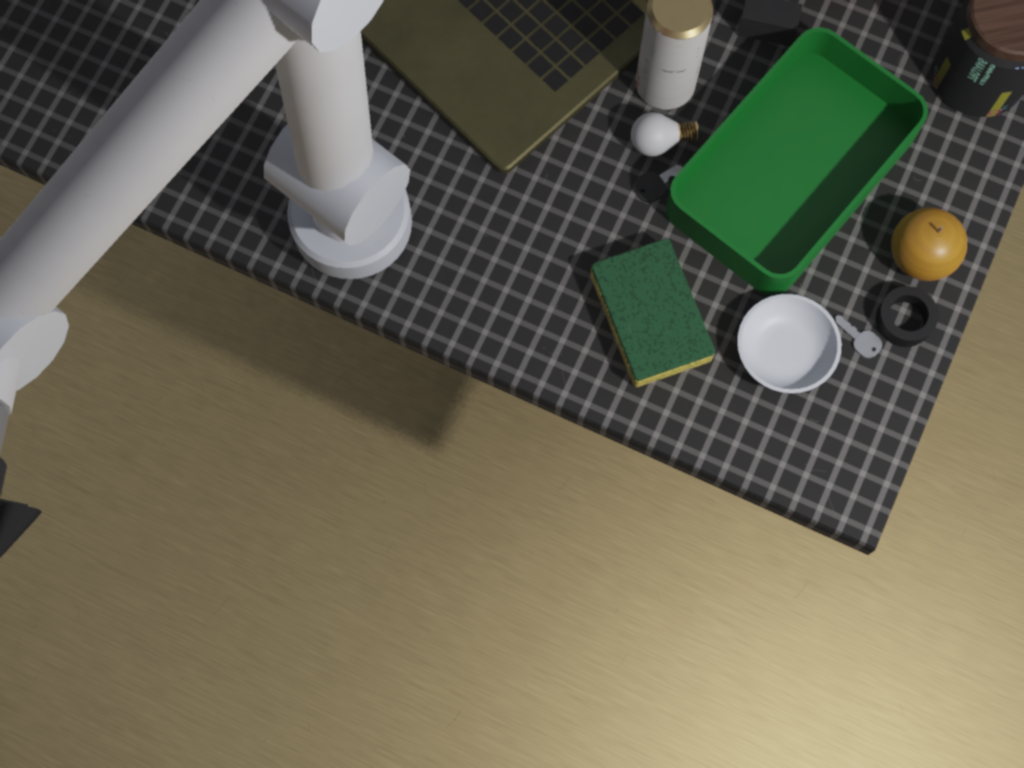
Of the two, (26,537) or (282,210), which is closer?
(282,210)

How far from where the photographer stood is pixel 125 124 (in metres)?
0.945

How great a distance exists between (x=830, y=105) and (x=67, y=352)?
1260mm

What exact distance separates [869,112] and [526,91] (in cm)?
30.3

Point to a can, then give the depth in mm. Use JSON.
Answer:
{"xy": [672, 51], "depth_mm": 1182}

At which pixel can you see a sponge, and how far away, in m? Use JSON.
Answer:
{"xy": [652, 312], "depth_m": 1.211}

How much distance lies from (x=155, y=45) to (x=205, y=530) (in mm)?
898

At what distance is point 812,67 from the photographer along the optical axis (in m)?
1.294

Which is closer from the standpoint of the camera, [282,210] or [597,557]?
[282,210]

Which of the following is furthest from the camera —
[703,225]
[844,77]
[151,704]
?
[151,704]

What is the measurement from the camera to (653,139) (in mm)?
1244

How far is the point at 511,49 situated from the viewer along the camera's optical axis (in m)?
1.292

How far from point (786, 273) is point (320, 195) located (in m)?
0.387

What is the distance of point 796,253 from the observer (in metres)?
1.247

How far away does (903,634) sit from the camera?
1992mm

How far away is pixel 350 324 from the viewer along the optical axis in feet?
6.954

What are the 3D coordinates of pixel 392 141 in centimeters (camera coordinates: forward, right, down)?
(128.2, -10.5, -21.4)

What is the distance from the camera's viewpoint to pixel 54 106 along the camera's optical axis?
129.4 centimetres

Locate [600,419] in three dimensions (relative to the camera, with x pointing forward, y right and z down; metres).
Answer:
(1.213, 0.074, 0.030)
